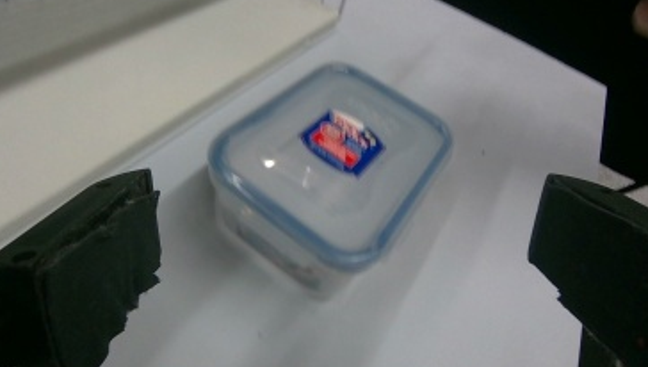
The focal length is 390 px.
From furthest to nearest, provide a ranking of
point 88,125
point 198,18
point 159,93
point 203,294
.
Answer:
point 198,18, point 159,93, point 88,125, point 203,294

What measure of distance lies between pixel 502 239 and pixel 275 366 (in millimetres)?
166

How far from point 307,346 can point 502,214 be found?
0.544 ft

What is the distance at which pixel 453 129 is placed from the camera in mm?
314

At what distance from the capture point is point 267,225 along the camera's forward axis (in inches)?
6.56

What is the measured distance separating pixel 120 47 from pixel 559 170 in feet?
1.128

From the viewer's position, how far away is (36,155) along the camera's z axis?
0.185 meters

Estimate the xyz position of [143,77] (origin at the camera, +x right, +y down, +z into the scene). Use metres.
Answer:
(-0.115, -0.068, 0.238)

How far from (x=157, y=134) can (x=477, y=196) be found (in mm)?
214

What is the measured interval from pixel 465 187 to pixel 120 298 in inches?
9.67

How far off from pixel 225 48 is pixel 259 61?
2.7 centimetres

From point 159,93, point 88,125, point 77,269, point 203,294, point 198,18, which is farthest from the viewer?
point 198,18

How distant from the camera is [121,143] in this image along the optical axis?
0.669 feet

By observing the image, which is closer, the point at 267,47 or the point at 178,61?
the point at 178,61

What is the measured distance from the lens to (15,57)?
0.219m

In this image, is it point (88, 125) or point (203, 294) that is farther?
point (88, 125)

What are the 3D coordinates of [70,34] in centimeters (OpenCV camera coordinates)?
(-16.9, -9.9, 24.4)

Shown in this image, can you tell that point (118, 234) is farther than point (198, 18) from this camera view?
No

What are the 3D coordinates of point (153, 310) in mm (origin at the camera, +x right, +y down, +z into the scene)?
(-76, 57, 170)

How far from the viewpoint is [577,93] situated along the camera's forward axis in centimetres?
41.1

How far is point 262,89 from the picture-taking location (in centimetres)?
28.3

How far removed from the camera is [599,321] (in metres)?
0.073

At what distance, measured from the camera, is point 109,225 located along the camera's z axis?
0.224 feet
